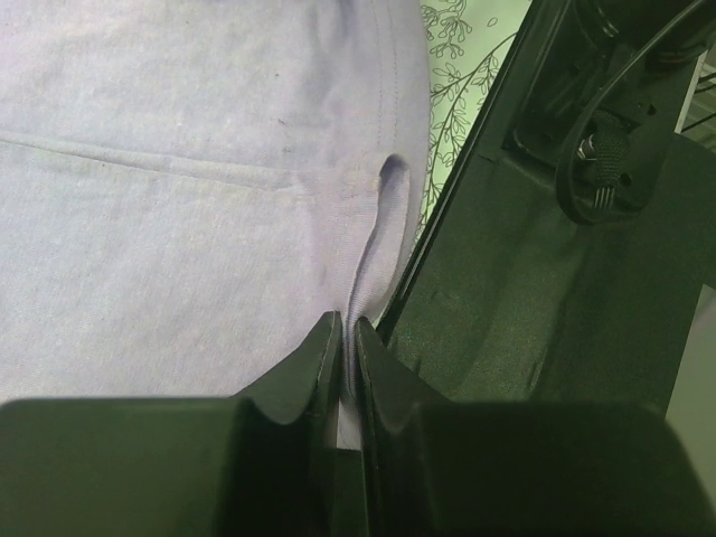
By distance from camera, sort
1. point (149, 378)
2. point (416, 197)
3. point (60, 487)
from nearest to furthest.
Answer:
1. point (60, 487)
2. point (149, 378)
3. point (416, 197)

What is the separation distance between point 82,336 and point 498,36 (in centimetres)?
22.4

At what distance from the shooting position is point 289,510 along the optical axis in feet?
0.20

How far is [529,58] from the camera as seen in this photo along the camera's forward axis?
0.688 ft

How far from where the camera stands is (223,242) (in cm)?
17.3

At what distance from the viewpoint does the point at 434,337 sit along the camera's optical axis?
177 millimetres

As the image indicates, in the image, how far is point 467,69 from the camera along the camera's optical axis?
20.3cm

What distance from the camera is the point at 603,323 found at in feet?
0.60

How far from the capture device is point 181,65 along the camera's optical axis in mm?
188

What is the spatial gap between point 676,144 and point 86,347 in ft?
0.89

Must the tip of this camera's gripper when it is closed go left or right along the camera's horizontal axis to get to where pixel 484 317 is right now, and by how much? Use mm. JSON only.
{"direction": "right", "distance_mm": 57}

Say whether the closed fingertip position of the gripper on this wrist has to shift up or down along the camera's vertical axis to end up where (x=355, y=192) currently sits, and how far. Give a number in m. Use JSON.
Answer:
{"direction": "up", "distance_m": 0.051}

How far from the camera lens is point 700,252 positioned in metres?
0.20

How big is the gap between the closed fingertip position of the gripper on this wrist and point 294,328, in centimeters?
2.9

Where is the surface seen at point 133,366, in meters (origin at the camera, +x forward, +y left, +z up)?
(0.161, 0.080, -0.035)

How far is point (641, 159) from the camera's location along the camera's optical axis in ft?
0.64

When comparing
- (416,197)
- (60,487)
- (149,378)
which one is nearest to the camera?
(60,487)

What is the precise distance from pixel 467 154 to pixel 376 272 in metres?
0.07

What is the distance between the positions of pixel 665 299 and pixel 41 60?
285 millimetres

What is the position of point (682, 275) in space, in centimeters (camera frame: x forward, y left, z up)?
(19.2, -14.8, -0.1)

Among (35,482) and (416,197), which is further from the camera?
(416,197)

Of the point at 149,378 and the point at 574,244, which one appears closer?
the point at 149,378

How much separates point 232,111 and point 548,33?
0.517ft

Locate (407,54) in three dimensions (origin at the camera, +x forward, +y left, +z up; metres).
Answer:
(0.199, -0.027, 0.100)

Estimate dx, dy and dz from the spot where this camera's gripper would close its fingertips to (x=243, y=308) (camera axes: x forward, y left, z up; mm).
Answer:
(20, 40, 4)

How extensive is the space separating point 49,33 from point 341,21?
0.413 ft

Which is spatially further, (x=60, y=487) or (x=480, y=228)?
(x=480, y=228)
